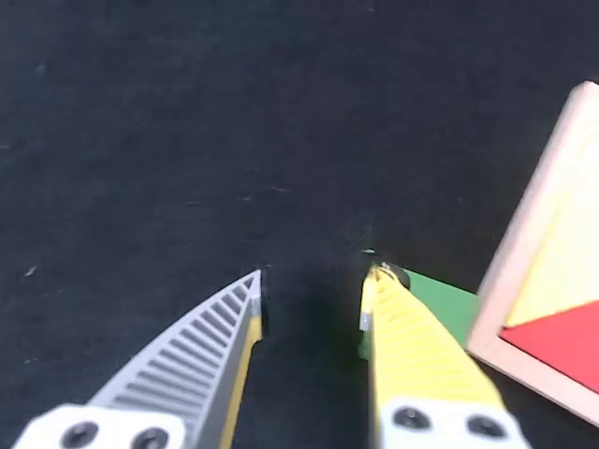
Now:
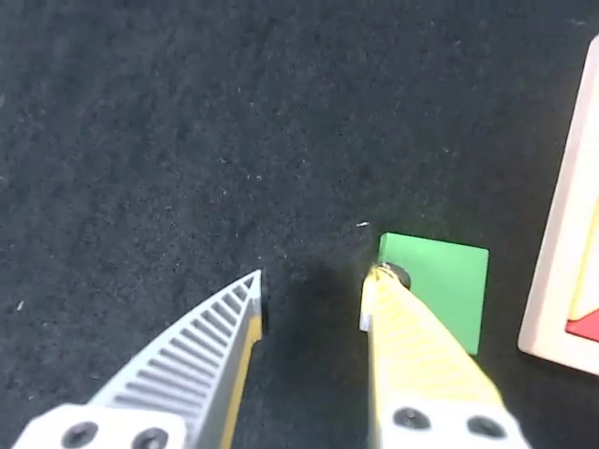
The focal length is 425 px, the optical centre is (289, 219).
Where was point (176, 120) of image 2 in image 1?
[202, 123]
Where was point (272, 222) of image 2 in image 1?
[281, 230]
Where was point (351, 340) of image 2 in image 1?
[344, 348]
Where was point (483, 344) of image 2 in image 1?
hidden
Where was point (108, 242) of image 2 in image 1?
[124, 230]
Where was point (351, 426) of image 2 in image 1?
[331, 423]
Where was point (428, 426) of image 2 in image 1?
on the gripper
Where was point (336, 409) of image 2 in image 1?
[319, 407]
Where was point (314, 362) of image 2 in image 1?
[304, 363]
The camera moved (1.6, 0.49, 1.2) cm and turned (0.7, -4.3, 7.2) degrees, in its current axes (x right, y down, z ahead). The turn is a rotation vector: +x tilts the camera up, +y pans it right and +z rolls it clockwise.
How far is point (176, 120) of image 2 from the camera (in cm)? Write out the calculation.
In image 1: (202, 123)
Lens distortion: small
With the camera's turn undone = (202, 123) rotated by (-0.7, 4.3, -7.2) degrees = (224, 139)
Shift in x = 224 - 176 = 48 px
Pixels from centre = 224 - 289 = -65 px
Depth = (focal length * move right - pixels from centre * move ahead) / shift = (425 * 1.6 - (-65) * 1.2) / 48 = (680 - (-78)) / 48 = 758 / 48 = 15.8 cm
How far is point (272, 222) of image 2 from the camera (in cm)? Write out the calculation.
In image 1: (281, 230)
Lens distortion: small
With the camera's turn undone = (281, 230) rotated by (-0.7, 4.3, -7.2) degrees = (315, 234)
Shift in x = 315 - 272 = 43 px
Pixels from centre = 315 - 289 = 26 px
Depth = (focal length * move right - pixels from centre * move ahead) / shift = (425 * 1.6 - 26 * 1.2) / 43 = (680 - 31.2) / 43 = 648.8 / 43 = 15.1 cm
